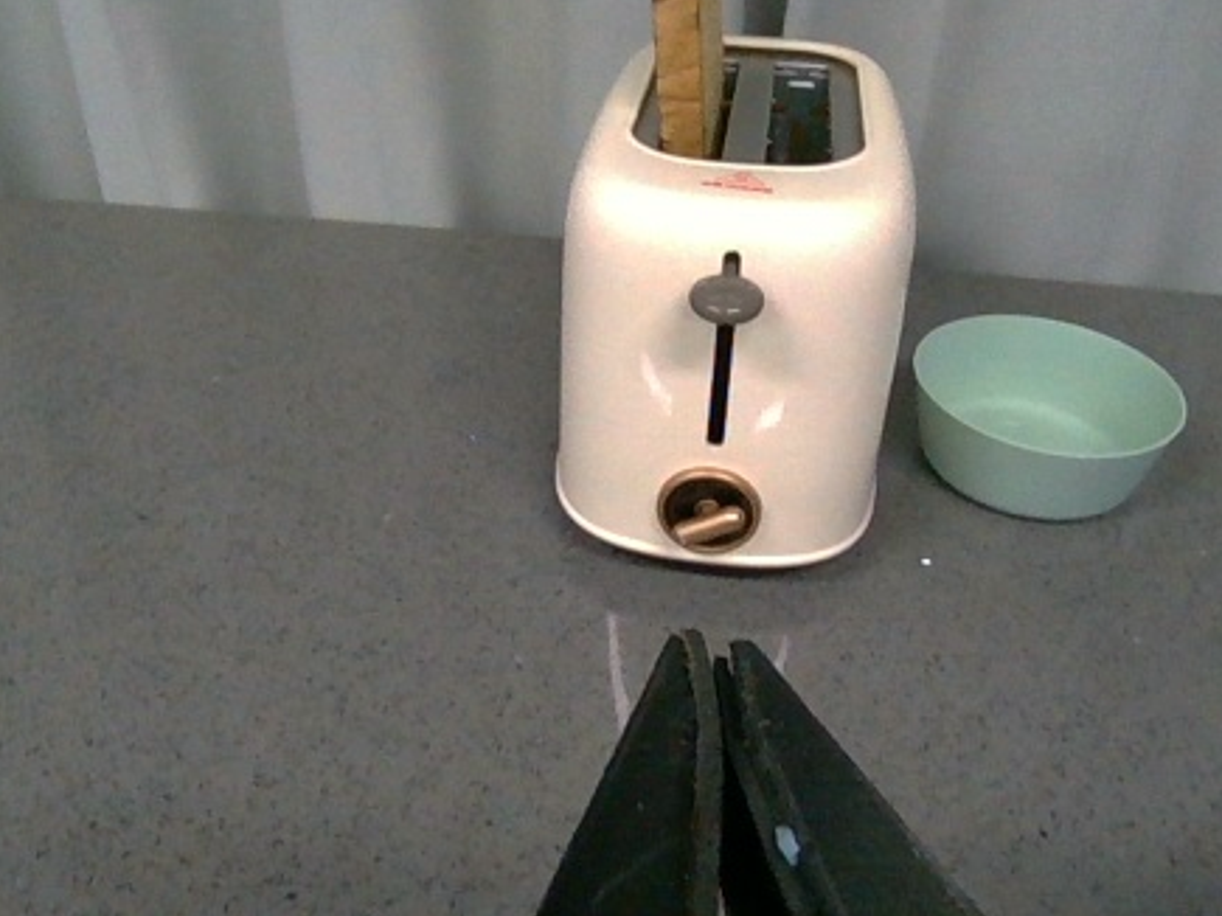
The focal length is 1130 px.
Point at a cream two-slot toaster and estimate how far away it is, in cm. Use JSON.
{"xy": [731, 282], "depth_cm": 35.7}
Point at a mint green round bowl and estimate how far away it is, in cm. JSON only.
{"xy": [1049, 417], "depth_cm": 55.2}
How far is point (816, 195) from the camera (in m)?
0.373
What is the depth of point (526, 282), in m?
0.679
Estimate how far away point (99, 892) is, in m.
0.333
